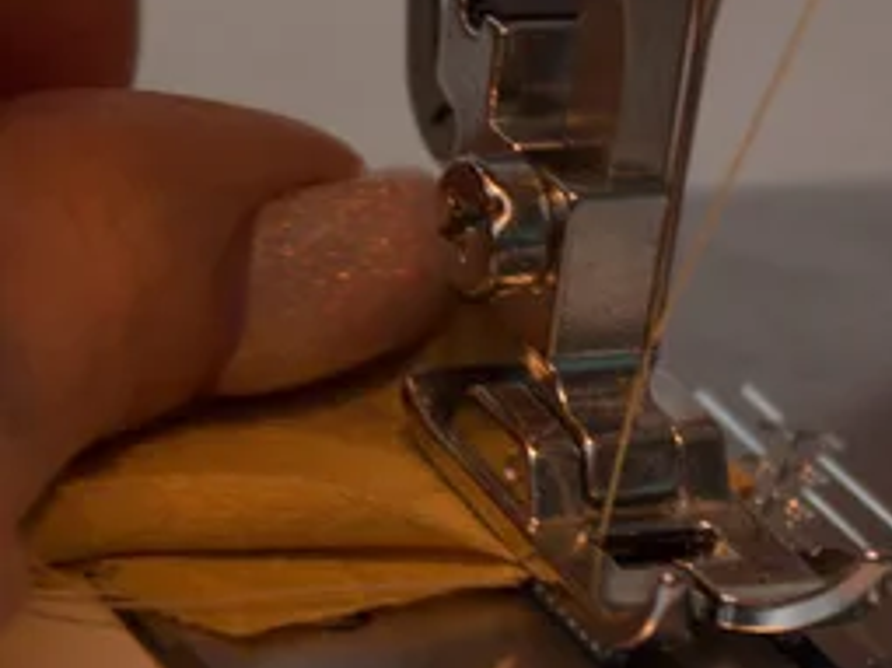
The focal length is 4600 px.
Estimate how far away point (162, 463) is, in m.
0.288
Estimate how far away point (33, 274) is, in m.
0.278
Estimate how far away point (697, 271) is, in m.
0.337
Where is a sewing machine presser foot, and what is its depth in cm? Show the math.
Location: (652, 522)
Opposite edges: (407, 396), (837, 624)
Size in pixels = sqrt((837 - 407)^2 + (624 - 396)^2) = 487 px
Actual size: about 3.0 cm
Distance from the camera = focal length * actual size / size in pixels = 4600 * 3.0 / 487 = 28.3 cm
